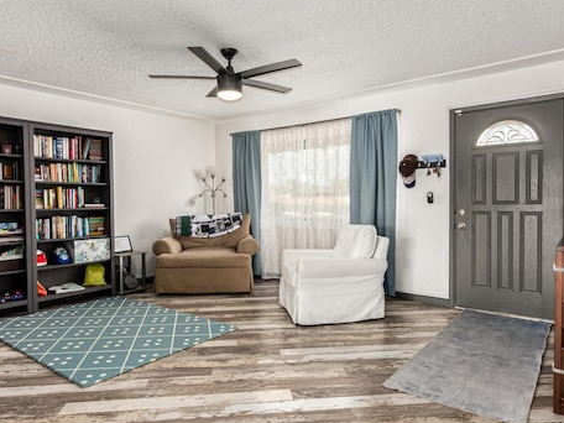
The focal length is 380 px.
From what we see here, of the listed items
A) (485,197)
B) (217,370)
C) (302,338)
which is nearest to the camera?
(217,370)

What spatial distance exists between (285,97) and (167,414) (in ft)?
12.0

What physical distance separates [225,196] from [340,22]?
3.81 meters

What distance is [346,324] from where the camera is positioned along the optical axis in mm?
3586

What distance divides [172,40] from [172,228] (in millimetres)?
2889

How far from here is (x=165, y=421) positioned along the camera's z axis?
6.58ft

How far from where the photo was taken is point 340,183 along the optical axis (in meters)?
4.92

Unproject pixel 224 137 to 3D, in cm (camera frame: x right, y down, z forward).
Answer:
(-93, -119, 605)

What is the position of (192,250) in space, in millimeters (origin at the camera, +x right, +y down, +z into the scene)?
(-1202, 518, 5052)

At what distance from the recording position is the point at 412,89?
4311 mm

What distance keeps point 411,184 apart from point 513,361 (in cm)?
212

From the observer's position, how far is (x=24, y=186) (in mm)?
3909

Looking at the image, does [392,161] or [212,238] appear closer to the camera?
[392,161]

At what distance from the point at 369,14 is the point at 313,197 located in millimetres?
2834

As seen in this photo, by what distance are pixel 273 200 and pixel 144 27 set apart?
126 inches

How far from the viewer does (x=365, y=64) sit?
11.7ft

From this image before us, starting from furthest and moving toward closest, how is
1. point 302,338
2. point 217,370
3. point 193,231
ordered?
point 193,231 > point 302,338 > point 217,370

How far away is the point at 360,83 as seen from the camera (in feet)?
13.6

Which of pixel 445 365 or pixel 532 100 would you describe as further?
pixel 532 100

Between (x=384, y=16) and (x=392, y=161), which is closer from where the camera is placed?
(x=384, y=16)

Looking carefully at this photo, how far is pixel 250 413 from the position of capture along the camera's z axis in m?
2.08

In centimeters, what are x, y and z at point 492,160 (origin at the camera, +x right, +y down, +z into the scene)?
(212, -52, 385)

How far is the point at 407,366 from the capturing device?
264 cm
